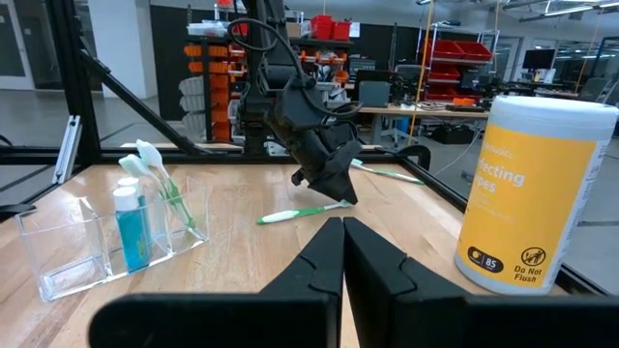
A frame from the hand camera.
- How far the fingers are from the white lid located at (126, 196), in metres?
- 0.303 metres
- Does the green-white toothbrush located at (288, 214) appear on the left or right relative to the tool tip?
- Left
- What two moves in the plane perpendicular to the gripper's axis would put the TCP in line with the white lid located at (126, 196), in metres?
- Left: 0.207 metres / down: 0.082 metres
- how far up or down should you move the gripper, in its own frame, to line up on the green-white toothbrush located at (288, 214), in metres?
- Down: 0.182 metres
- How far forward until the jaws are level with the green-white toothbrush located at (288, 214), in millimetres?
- 358 millimetres
